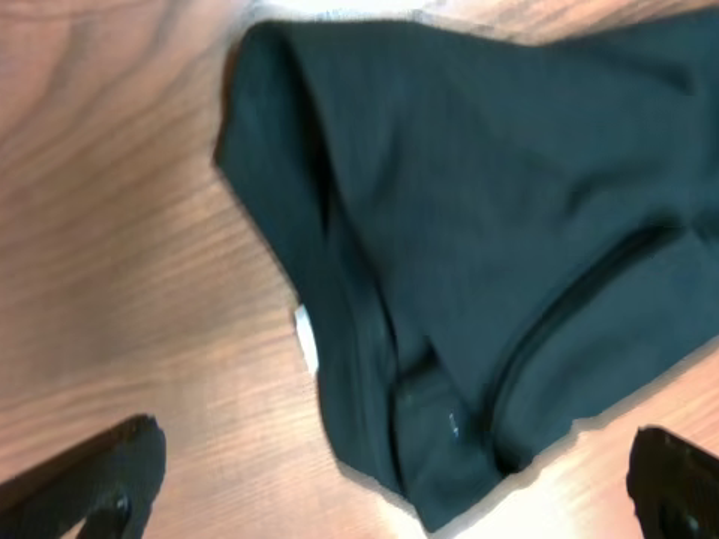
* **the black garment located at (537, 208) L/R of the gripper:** Right.
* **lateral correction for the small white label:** Left.
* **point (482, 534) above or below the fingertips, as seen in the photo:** Below.
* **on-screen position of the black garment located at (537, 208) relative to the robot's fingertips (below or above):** Above.
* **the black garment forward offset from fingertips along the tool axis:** 5.6 in.
